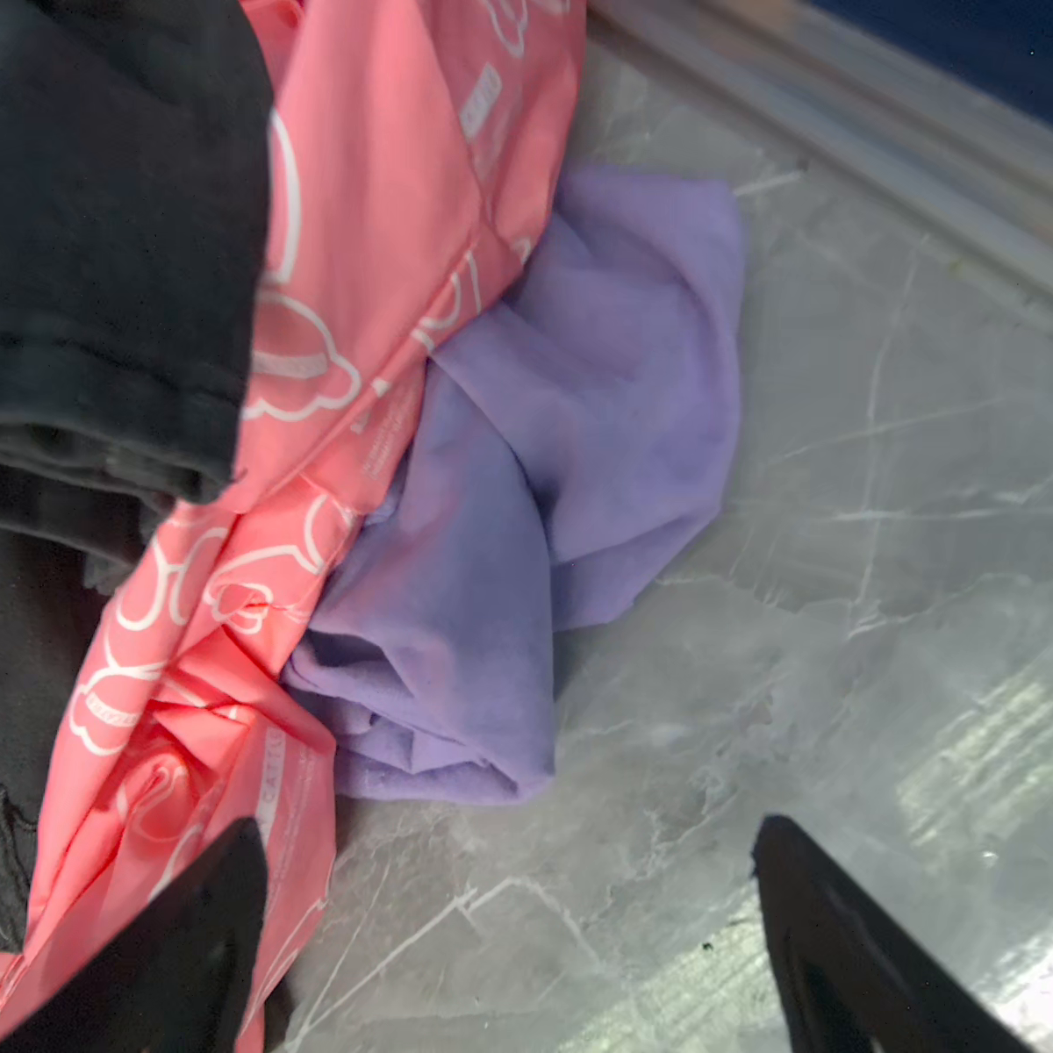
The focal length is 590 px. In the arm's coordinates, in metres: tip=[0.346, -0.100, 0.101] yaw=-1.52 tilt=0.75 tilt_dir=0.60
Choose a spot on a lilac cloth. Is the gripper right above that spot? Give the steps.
Lilac cloth: at (578, 429)
Where the gripper would land: (637, 738)
Gap right in the picture ≈ -0.001 m
Gap up in the picture ≈ 0.077 m
Picture right, in the arm's axes = (cos(yaw), sin(yaw)) = (cos(-1.52), sin(-1.52)) = (0.051, -0.999)
Picture up, in the arm's axes = (-sin(yaw), cos(yaw)) = (0.999, 0.051)
Move = gap right * picture right + gap up * picture up = -0.001 * (0.051, -0.999) + 0.077 * (0.999, 0.051) = (0.077, 0.005) m
Goal = tip + move = (0.346, -0.100) + (0.077, 0.005) = (0.423, -0.095) m
Distance to move = sqrt(0.077^2 + 0.005^2) = 0.077 m
Lined up (within 0.02 m)? 0.077 >= 0.02, so no
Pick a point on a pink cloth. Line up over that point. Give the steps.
Pink cloth: at (426, 93)
Where the gripper would land: (637, 738)
Gap right in the picture ≈ -0.017 m
Gap up in the picture ≈ 0.134 m
Picture right, in the arm's axes = (cos(yaw), sin(yaw)) = (cos(-1.52), sin(-1.52)) = (0.051, -0.999)
Picture up, in the arm's axes = (-sin(yaw), cos(yaw)) = (0.999, 0.051)
Move = gap right * picture right + gap up * picture up = -0.017 * (0.051, -0.999) + 0.134 * (0.999, 0.051) = (0.133, 0.024) m
Goal = tip + move = (0.346, -0.100) + (0.133, 0.024) = (0.479, -0.076) m
Distance to move = sqrt(0.133^2 + 0.024^2) = 0.135 m
Lined up already (within 0.02 m)? 0.135 >= 0.02, so no
